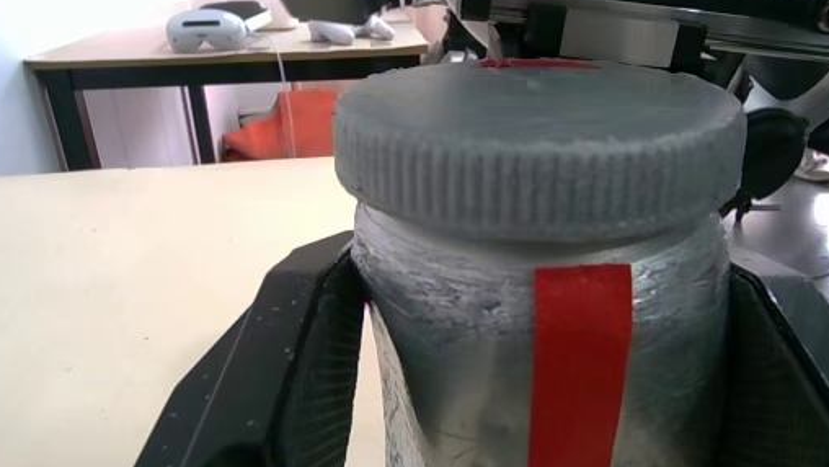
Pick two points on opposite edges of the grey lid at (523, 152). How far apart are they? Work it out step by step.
Real size ≈ 4.6 cm
Endpoints: (336, 152), (741, 152)
Size in pixels = 741 − 336 = 405 px
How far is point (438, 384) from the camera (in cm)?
7.5
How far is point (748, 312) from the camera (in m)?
0.077
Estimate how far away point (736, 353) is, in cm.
7.9
